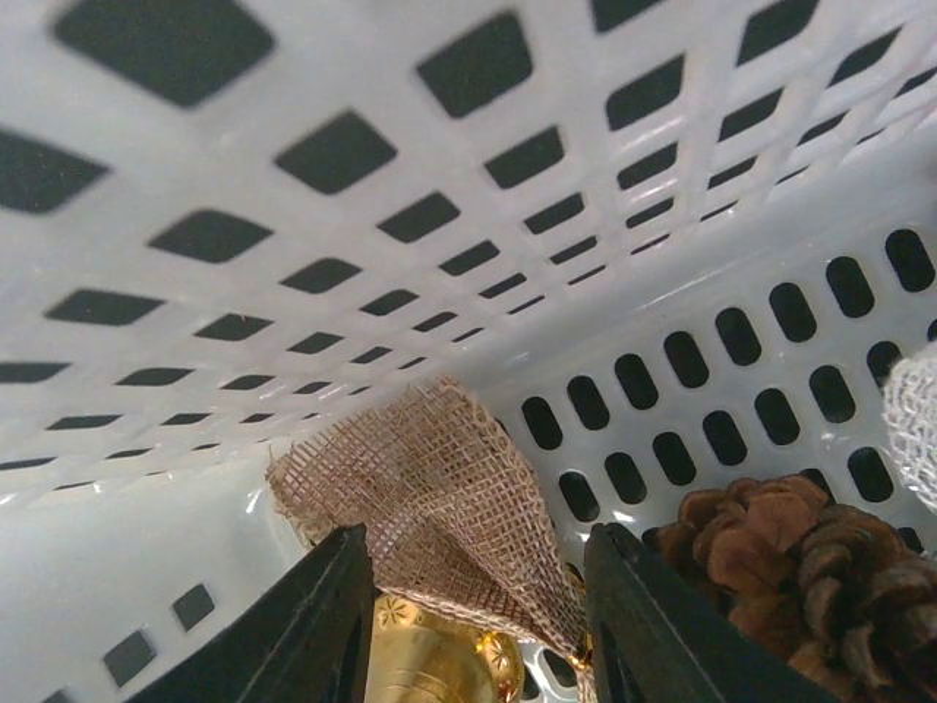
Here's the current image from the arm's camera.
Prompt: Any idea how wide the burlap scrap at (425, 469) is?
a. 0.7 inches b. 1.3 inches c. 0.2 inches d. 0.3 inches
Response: b.

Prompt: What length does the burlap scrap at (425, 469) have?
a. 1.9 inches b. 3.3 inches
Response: a.

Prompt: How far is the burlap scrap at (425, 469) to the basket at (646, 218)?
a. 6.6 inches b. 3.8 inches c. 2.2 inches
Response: c.

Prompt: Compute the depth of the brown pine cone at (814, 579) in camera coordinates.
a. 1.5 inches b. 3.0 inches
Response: b.

